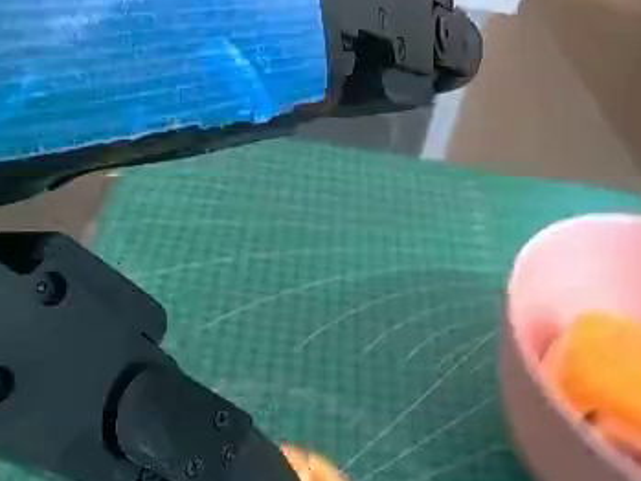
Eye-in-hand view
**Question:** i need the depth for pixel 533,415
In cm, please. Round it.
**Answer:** Pixel 533,415 sits about 29 centimetres away.

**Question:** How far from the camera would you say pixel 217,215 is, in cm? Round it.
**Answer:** The depth is 48 centimetres.

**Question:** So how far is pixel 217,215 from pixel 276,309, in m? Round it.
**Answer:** Best guess: 0.09 metres.

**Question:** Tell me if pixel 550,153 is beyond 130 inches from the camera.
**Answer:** No

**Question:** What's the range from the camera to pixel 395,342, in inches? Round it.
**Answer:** Its depth is about 17 inches.

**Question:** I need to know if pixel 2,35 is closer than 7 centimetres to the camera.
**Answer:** Yes

